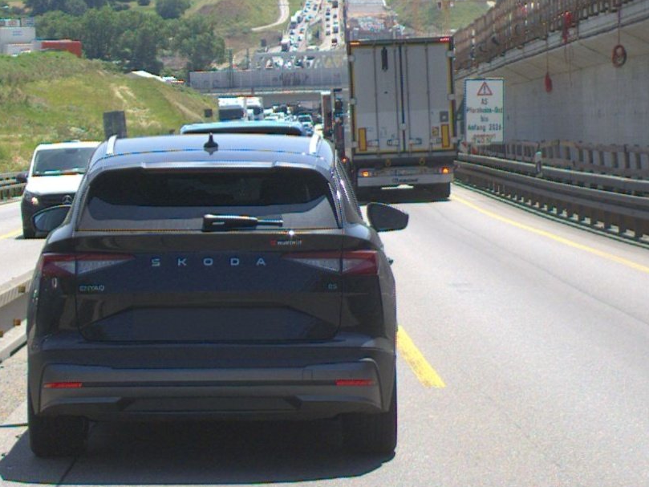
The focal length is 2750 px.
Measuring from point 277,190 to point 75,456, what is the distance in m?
1.63

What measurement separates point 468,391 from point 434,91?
49.8 m

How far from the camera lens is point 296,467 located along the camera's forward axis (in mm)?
13206

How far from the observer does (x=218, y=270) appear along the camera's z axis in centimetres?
1242

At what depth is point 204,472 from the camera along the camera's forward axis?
12955mm

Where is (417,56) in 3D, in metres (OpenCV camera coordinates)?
(2.27, -4.51, 66.88)

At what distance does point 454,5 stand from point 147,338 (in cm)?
5482

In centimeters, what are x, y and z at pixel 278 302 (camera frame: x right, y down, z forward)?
(-21, 27, 1251)

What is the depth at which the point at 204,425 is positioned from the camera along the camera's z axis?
1261cm

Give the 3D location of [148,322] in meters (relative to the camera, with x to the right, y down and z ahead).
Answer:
(-0.80, 0.36, 12.53)

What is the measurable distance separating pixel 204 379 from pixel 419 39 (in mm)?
54562

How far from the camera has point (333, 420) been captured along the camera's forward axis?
12642 millimetres

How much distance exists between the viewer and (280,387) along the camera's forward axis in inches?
489

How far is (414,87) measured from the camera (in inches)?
2634

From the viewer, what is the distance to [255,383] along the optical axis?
40.7 ft

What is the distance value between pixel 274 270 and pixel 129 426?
103 cm

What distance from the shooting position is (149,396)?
490 inches

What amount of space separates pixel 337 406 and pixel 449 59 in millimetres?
54712
